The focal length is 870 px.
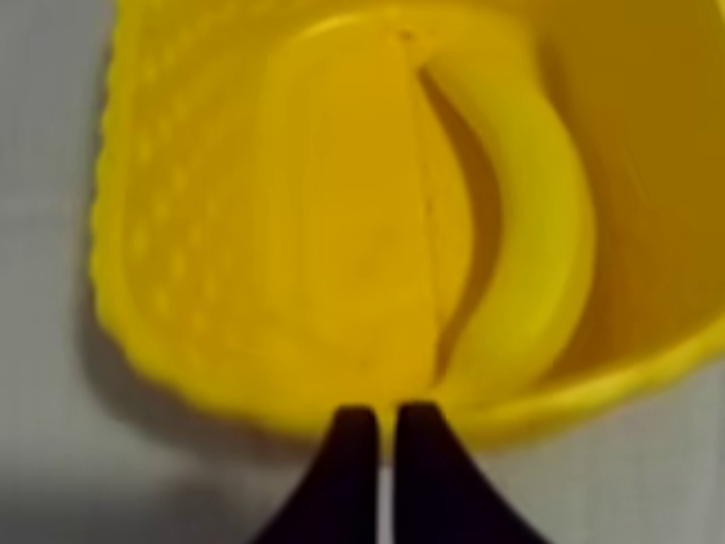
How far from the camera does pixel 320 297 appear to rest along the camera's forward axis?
0.325 metres

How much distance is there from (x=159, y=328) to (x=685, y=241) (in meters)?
0.163

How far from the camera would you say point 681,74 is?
261mm

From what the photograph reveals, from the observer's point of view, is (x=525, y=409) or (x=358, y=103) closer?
(x=525, y=409)

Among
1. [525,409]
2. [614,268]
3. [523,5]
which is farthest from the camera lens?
[523,5]

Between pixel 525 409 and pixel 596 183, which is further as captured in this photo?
pixel 596 183

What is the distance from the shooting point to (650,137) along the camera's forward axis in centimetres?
28.7

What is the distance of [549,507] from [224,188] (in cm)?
16.8

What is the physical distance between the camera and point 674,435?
1.001 ft

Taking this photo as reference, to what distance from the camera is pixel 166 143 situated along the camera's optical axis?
0.281 metres

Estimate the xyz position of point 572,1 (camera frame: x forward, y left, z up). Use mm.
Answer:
(333, -85, 111)

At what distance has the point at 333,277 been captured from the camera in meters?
0.329

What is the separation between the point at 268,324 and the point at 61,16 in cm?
21.0

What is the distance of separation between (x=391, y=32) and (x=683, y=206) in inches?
6.41

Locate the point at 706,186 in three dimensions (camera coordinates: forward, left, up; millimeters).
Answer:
(248, -105, 26)

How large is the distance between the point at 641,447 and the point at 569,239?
8.2 cm

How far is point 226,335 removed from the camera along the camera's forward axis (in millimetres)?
290

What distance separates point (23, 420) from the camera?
32.4cm

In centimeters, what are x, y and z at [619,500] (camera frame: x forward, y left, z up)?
(29.7, -9.3, -8.3)

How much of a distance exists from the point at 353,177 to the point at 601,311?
0.365 feet

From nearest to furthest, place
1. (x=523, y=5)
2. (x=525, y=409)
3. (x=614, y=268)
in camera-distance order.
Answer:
(x=525, y=409)
(x=614, y=268)
(x=523, y=5)

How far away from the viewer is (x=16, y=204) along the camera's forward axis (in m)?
0.365
